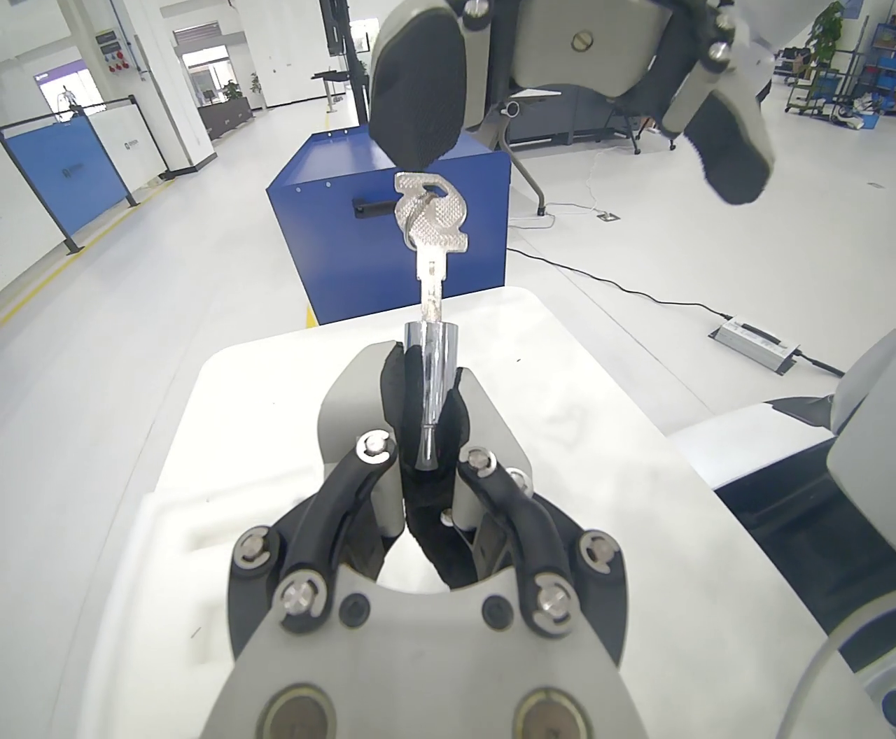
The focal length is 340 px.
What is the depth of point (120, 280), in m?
2.396
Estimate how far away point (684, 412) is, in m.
1.099
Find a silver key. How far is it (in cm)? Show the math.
Position in the image: (430, 222)
Edge pixels: (408, 247), (467, 245)
Apparent size = √((467 - 408)² + (247 - 245)²) = 59 px
Actual size ≈ 2.3 cm
Depth = focal length · actual size / apparent size = 340 · 2.3 / 59 = 13.3 cm
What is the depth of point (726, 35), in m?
0.099
